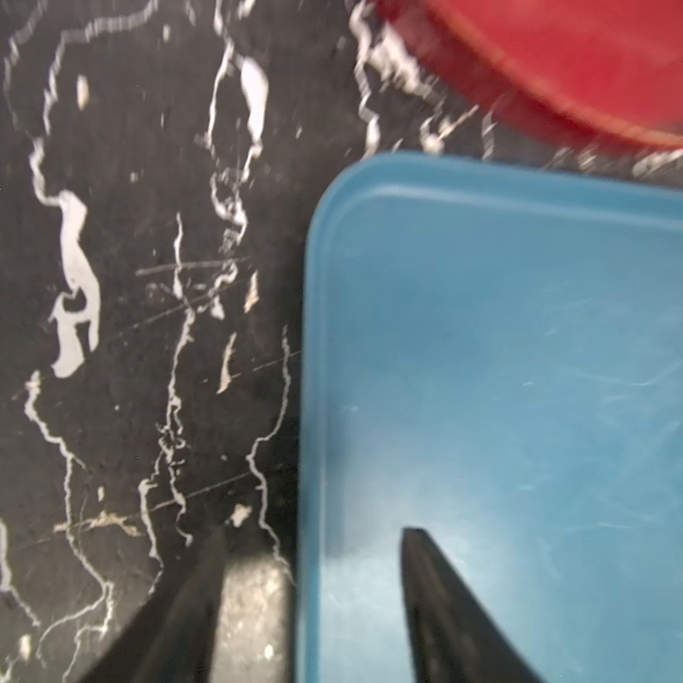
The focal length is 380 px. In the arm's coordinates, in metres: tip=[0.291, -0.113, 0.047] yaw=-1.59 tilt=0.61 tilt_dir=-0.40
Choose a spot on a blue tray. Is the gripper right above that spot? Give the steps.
Blue tray: pixel (545, 323)
Where the gripper would land: (291, 506)
Offset right in the image ≈ 0.101 m
Offset up in the image ≈ 0.059 m
Image right, in the arm's axes = (cos(yaw), sin(yaw)) = (cos(-1.59), sin(-1.59)) = (-0.019, -1.000)
Image up, in the arm's axes = (-sin(yaw), cos(yaw)) = (1.000, -0.019)
Move = offset right * image right + offset up * image up = 0.101 * (-0.019, -1.000) + 0.059 * (1.000, -0.019) = (0.057, -0.102) m
Target = tip + move = (0.291, -0.113) + (0.057, -0.102) = (0.348, -0.215) m
Distance to move = sqrt(0.057^2 + (-0.102)^2) = 0.117 m
Lined up (within 0.02 m)? 0.117 >= 0.02, so no
